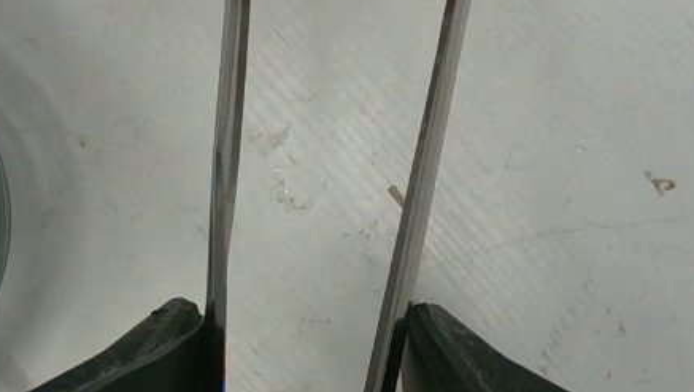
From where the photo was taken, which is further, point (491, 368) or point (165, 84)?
point (165, 84)

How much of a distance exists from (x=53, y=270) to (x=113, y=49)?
8.9cm

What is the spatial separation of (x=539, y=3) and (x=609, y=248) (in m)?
0.093

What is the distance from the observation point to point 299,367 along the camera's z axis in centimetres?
25.1

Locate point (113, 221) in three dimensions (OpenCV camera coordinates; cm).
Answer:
(-9.0, 1.0, 26.1)

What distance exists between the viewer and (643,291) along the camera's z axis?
0.247 meters

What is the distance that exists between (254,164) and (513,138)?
3.77 inches

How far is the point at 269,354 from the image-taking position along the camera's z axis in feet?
0.828

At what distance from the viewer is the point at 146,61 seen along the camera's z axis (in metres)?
0.266

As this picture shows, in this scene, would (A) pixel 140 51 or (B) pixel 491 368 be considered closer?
(B) pixel 491 368

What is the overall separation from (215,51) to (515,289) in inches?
5.63

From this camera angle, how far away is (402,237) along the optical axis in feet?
0.830

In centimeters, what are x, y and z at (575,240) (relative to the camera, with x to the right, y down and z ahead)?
(8.2, 1.6, 25.0)

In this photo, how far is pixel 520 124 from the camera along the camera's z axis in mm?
255

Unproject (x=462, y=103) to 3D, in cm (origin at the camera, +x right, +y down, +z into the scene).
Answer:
(4.2, -3.4, 25.7)

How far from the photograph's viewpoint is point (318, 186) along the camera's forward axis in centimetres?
25.7

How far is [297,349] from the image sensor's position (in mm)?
252

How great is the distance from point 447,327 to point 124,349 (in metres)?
0.055

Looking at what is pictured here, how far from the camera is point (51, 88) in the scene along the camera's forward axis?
0.267 m
